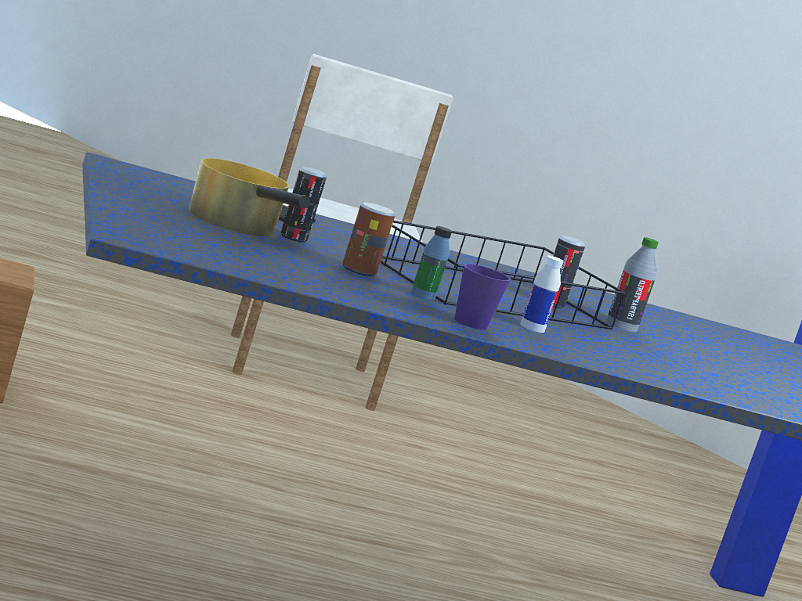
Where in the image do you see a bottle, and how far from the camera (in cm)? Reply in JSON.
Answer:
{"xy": [432, 264], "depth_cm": 360.4}

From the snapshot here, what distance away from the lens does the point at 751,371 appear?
3890 millimetres

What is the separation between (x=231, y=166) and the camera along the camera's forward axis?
381.0 centimetres

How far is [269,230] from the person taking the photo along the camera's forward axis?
372.4 centimetres

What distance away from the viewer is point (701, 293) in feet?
20.625

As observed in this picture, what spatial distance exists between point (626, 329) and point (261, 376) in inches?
72.07

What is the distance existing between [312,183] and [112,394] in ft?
4.675

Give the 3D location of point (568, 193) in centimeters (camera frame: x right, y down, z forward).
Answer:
(54.9, -34.9, 658.9)

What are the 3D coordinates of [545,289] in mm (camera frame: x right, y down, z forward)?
(260, -19, 3623)

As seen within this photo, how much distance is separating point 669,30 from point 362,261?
2.980m

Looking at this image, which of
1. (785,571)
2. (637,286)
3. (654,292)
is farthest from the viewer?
(654,292)

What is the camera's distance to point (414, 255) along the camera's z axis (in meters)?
3.888

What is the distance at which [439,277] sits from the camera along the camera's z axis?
3.618 m

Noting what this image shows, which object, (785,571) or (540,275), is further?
(785,571)

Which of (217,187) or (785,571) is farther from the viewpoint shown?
(785,571)

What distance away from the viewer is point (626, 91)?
646.1 centimetres

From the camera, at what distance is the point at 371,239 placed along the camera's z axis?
11.922 feet

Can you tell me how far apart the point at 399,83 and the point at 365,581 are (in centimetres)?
188.9
